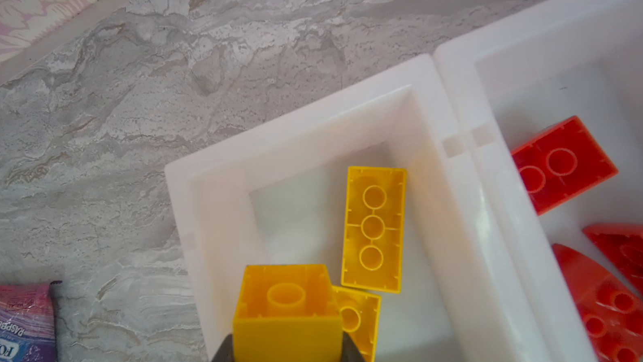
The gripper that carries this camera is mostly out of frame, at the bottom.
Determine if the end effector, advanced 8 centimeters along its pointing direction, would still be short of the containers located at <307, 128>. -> no
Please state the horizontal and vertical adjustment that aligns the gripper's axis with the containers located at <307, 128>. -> 0.9 centimeters to the right; 5.8 centimeters up
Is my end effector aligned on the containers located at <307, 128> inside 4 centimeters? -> no
